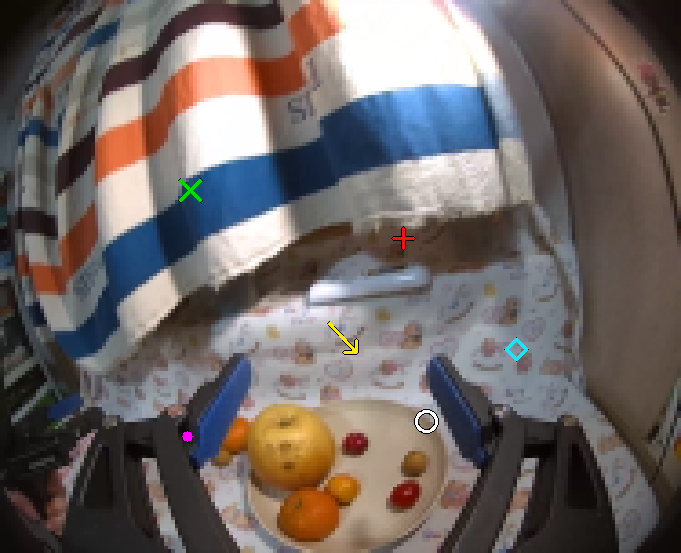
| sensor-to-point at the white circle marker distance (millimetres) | 233 |
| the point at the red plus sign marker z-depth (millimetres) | 385 |
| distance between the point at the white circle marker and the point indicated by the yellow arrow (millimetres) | 117 |
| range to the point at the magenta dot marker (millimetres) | 62 |
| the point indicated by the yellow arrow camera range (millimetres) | 305 |
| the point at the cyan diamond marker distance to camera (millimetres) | 271 |
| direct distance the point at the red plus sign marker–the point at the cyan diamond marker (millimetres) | 230 |
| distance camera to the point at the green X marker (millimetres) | 210 |
